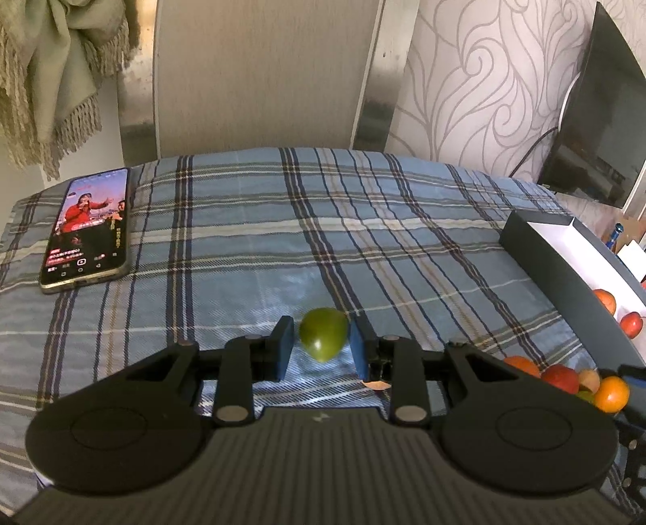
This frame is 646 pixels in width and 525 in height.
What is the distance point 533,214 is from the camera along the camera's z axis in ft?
0.955

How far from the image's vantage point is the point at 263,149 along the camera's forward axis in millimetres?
298

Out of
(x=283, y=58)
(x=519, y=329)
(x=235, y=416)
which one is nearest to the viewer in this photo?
(x=235, y=416)

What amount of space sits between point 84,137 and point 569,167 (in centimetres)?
96.3

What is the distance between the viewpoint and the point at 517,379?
0.062m

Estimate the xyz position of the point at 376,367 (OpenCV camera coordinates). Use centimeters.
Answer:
(1.9, 4.0, 10.0)

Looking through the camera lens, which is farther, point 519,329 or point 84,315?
point 519,329

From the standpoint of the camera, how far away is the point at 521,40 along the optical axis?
399 mm

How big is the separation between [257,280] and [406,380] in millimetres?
140

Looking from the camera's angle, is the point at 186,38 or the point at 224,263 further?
the point at 186,38

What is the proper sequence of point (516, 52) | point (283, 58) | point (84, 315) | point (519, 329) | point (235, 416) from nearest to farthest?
point (235, 416)
point (84, 315)
point (519, 329)
point (283, 58)
point (516, 52)

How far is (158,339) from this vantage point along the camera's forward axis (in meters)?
0.146

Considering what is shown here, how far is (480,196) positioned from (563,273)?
189 millimetres

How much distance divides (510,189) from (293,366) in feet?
1.499

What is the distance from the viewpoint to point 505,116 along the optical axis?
523 mm

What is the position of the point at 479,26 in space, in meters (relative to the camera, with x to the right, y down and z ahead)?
(0.286, -0.414, 0.375)

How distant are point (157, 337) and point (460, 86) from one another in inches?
23.29

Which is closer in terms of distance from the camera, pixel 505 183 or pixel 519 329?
pixel 519 329

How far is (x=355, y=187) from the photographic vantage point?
30.4cm

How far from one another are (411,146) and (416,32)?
0.716 feet

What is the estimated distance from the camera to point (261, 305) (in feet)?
0.593

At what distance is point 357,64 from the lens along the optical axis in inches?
13.91

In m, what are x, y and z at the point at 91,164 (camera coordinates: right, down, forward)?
(-0.322, -0.125, 0.315)
